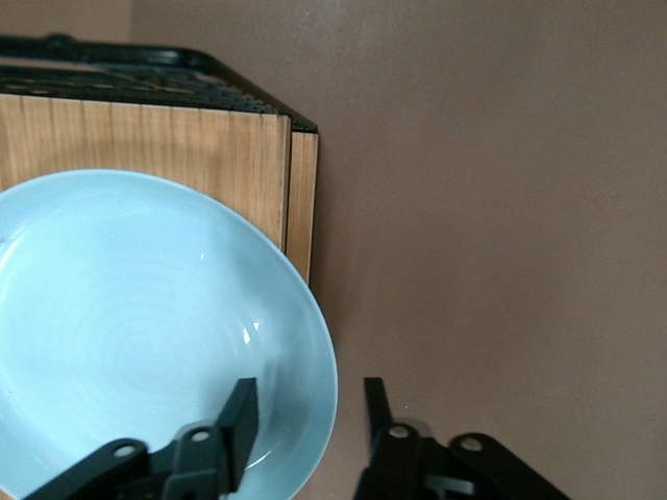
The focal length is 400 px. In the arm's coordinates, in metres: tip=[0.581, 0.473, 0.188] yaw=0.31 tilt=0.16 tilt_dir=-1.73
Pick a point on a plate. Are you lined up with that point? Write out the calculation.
Plate: pixel (144, 297)
Going straight down, the gripper lands at: (312, 381)
Gap right in the picture ≈ -0.076 m
Gap up in the picture ≈ 0.035 m
Picture right, in the arm's axes = (cos(yaw), sin(yaw)) = (cos(0.31), sin(0.31)) = (0.952, 0.305)
Picture up, in the arm's axes = (-sin(yaw), cos(yaw)) = (-0.305, 0.952)
Move = gap right × picture right + gap up × picture up = -0.076 × (0.952, 0.305) + 0.035 × (-0.305, 0.952) = (-0.083, 0.010) m
Goal = tip + move = (0.581, 0.473) + (-0.083, 0.010) = (0.498, 0.483) m
Length of the move = √((-0.083)² + 0.010²) = 0.084 m
Lined up (within 0.02 m)? 0.084 ≥ 0.02, so no
